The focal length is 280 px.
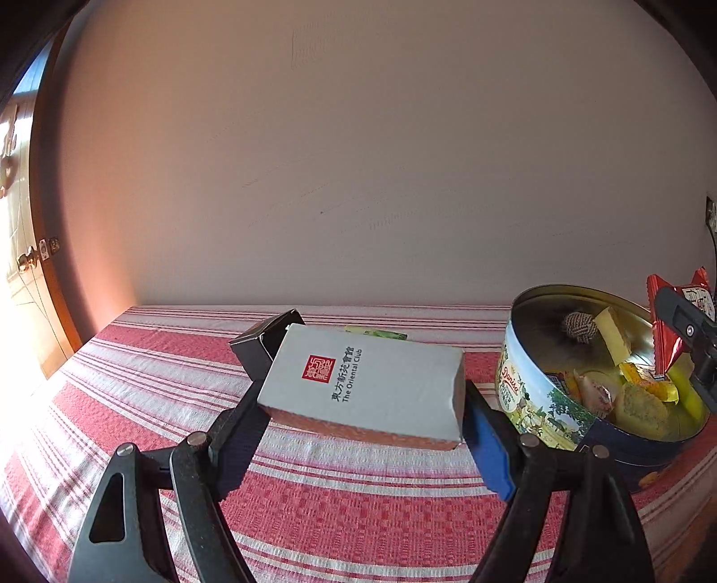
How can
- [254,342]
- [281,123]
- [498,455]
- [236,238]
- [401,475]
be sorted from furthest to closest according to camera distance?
[236,238]
[281,123]
[254,342]
[401,475]
[498,455]

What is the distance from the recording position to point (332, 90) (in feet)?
0.892

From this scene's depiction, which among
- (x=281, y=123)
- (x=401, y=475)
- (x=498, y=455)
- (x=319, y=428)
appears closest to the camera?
(x=498, y=455)

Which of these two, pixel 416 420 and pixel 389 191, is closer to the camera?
pixel 416 420

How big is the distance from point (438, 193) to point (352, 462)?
31.4cm

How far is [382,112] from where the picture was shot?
0.922 ft

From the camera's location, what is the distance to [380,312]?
0.384 meters

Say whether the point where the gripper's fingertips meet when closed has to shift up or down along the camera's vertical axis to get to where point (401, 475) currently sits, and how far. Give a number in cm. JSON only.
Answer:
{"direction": "down", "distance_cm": 8.2}

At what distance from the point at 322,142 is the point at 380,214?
124mm

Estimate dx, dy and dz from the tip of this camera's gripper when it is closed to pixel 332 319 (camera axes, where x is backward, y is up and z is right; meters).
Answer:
(-0.243, 0.019, -0.038)

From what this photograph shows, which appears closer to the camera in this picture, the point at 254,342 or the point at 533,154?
the point at 254,342

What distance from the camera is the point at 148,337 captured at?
34.3cm

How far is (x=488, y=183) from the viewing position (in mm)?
305

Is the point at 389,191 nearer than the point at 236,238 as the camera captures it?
Yes

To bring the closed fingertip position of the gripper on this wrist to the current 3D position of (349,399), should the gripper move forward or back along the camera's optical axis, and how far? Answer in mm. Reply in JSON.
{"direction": "back", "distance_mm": 42}

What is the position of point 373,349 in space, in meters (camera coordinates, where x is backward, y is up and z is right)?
(-0.101, -0.015, 0.005)

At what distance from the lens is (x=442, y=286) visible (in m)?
0.384

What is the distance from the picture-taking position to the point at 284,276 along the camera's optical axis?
407 mm

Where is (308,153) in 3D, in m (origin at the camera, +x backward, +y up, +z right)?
(-0.318, 0.202, -0.069)

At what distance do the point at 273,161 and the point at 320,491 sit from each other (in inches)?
14.89

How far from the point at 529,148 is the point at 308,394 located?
385 millimetres

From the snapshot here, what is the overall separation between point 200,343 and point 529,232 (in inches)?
18.89

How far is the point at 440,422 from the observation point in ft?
0.264

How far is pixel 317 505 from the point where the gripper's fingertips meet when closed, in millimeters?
101

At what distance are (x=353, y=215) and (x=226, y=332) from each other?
23.6cm

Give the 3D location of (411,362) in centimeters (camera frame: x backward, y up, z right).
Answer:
(-9.6, -1.9, 1.8)

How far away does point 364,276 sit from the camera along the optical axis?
0.391 metres
